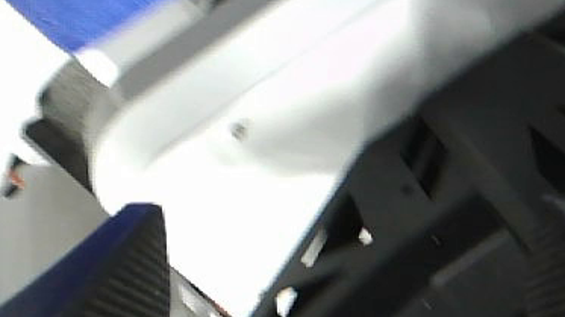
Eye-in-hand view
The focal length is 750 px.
Prompt: how far is the grey bracket at (443,32) away from the gripper tips
Measure in inches. A rough figure will do.
Response: about 14 inches

